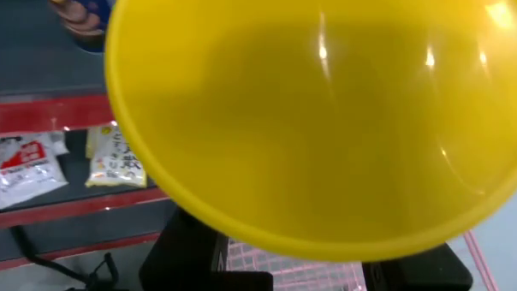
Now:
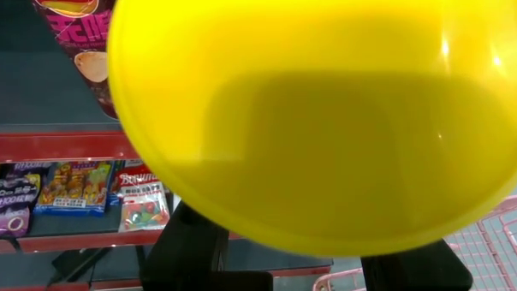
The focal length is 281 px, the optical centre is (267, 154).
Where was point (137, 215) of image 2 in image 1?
out of view
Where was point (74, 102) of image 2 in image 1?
out of view
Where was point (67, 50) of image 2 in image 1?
out of view
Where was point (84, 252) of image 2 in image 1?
out of view
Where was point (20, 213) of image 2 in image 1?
out of view
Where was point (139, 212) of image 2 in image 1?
out of view
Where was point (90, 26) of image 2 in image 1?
out of view
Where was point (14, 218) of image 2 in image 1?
out of view
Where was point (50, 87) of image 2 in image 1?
out of view
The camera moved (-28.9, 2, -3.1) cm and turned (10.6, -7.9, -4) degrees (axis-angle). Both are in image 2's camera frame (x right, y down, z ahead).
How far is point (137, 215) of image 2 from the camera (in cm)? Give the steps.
In image 1: out of view, so can't triangulate
Estimated depth ≈ 69.4 cm
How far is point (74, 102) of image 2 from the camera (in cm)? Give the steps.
In image 1: out of view, so can't triangulate
Estimated depth ≈ 35.9 cm
